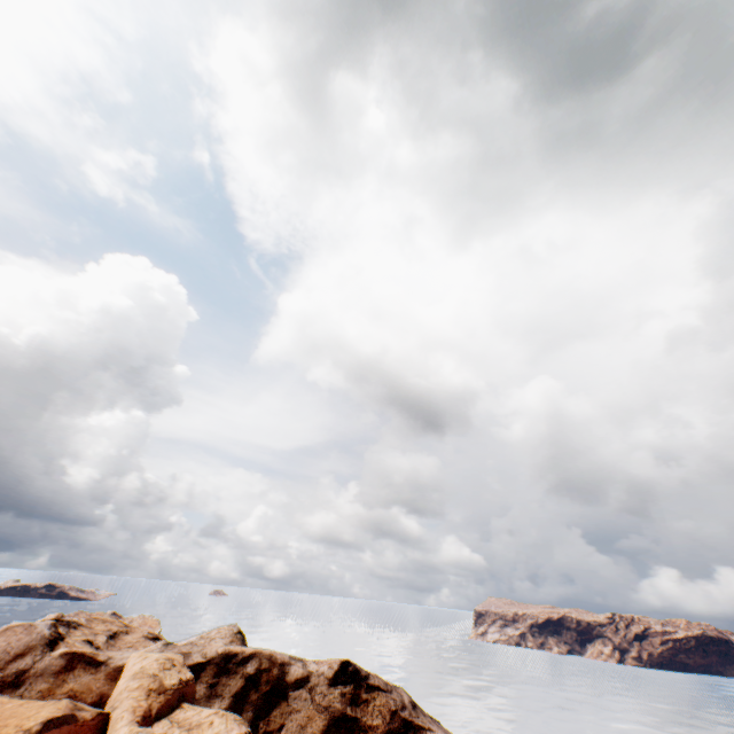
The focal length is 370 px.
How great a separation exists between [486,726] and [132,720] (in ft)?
181

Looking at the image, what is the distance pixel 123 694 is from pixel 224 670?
42.7ft

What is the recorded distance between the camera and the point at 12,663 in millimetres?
32031

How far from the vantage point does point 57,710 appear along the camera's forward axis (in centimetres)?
2144

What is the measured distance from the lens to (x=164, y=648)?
3641 cm

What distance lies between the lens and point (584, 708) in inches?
2741

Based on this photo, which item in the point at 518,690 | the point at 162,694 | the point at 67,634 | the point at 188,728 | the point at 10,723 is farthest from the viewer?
the point at 518,690

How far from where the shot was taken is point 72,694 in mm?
31141

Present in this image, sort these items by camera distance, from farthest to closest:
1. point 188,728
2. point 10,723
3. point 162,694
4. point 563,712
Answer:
point 563,712, point 162,694, point 188,728, point 10,723

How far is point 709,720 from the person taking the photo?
70.3m

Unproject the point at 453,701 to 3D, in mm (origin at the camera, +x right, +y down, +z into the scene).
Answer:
(15365, 59325, 65125)

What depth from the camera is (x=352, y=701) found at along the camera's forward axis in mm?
36406

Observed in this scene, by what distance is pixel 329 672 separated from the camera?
37.8m

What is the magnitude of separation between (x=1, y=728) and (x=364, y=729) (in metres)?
29.0

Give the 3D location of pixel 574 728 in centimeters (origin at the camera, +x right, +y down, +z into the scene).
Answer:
(3257, 5694, 5775)

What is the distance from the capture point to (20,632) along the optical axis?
34062 mm

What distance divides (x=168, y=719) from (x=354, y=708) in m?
19.2

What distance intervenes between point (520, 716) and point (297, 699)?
48.4 meters

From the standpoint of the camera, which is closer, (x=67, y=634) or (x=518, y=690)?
(x=67, y=634)

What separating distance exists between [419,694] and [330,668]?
1681 inches

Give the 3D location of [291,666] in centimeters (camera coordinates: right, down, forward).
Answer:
(-771, 3077, 3766)

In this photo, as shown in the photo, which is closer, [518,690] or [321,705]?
[321,705]

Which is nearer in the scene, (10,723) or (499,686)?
(10,723)
